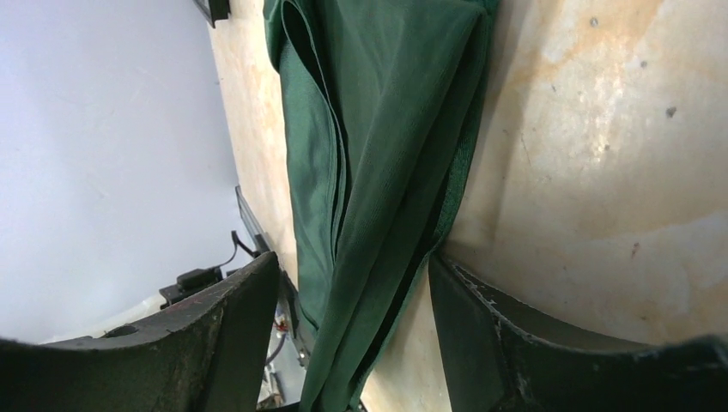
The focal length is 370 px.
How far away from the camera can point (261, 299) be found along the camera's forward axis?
119mm

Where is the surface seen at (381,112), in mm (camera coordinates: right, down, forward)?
(5, -30, 116)

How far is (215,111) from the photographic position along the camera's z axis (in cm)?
71.5

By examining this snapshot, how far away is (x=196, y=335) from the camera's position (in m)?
0.074

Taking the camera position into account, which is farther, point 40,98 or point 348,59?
point 40,98

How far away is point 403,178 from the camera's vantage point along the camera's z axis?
0.118 metres

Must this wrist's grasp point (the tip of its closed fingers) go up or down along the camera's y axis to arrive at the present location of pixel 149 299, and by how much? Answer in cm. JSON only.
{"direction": "down", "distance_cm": 9.1}

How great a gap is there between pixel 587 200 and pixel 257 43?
1.068 feet

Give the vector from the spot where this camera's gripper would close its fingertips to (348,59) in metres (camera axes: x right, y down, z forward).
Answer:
(-0.003, -0.084, 0.009)

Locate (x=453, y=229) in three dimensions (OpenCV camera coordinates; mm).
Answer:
(33, 8, 137)

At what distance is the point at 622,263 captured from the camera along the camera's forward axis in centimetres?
8.2

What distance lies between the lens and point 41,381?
0.138ft

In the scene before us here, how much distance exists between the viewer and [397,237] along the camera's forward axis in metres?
0.131

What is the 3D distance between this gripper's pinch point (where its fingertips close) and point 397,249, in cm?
2.3

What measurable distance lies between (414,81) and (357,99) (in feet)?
0.196

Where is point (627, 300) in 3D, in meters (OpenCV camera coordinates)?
(0.060, 0.021, 0.083)

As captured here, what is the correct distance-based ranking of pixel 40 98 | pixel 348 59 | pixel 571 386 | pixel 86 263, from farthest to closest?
pixel 86 263
pixel 40 98
pixel 348 59
pixel 571 386

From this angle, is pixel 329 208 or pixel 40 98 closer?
pixel 329 208

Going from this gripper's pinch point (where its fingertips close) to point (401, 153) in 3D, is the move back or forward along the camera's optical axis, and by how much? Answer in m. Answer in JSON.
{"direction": "back", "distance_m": 0.036}

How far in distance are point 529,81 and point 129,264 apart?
84.9 cm

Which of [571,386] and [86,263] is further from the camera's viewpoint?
[86,263]

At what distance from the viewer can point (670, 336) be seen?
7.7 centimetres

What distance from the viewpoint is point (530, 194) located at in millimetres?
101

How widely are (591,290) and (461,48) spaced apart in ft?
0.229

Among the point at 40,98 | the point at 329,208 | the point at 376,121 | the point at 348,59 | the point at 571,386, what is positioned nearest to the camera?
the point at 571,386

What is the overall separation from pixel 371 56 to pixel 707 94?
0.103 m

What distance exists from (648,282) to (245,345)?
0.329ft
